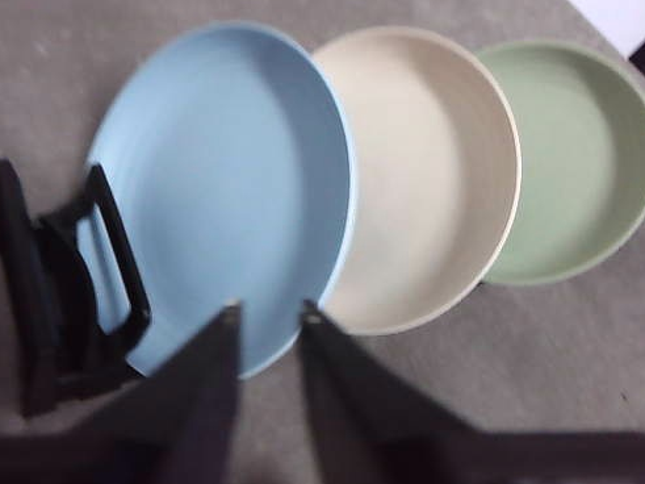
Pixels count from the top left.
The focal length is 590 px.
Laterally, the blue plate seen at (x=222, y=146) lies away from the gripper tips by 0.029 meters to the left.
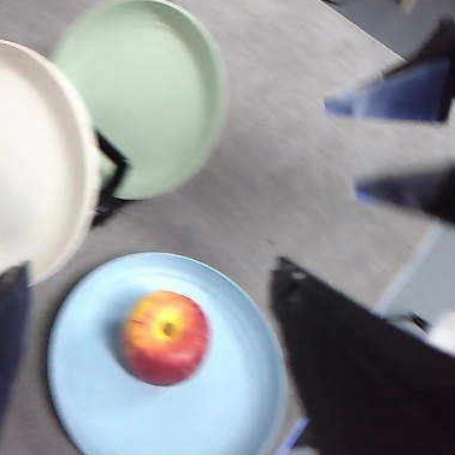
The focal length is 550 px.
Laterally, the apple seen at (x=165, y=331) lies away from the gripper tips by 0.010 meters to the right.
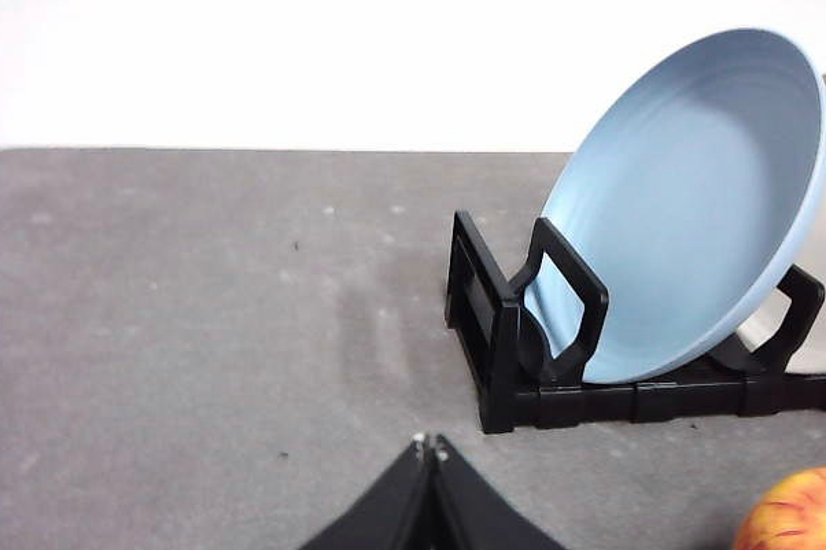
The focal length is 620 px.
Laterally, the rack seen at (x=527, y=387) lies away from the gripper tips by 0.052 meters to the right.
